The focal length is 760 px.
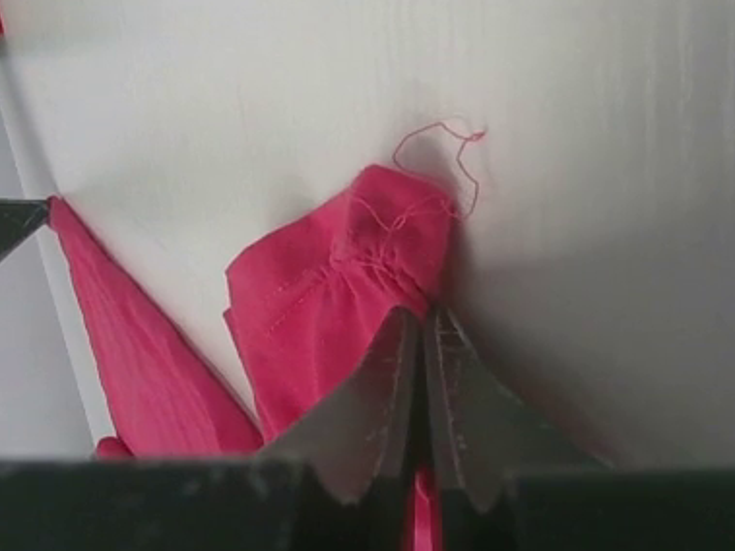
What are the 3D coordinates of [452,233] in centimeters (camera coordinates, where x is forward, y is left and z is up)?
(14.1, -1.6, 0.8)

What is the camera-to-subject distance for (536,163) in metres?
0.116

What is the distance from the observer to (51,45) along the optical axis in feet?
1.387

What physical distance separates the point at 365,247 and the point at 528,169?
0.043 metres

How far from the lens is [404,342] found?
0.396 ft

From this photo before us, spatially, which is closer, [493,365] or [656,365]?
[656,365]

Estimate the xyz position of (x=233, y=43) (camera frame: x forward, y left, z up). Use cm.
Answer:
(20.4, 3.6, 6.3)

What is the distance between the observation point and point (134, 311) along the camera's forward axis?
398 mm

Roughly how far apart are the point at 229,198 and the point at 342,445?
0.562ft

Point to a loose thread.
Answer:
(478, 136)

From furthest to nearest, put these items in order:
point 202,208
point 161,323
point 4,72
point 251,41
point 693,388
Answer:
point 4,72
point 161,323
point 202,208
point 251,41
point 693,388

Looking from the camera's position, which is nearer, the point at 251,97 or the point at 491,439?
the point at 491,439

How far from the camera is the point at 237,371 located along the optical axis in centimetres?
29.5

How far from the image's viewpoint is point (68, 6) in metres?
0.359

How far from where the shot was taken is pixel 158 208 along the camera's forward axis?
32.5cm

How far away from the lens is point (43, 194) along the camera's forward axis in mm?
626

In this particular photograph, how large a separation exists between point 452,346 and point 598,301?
2.3cm
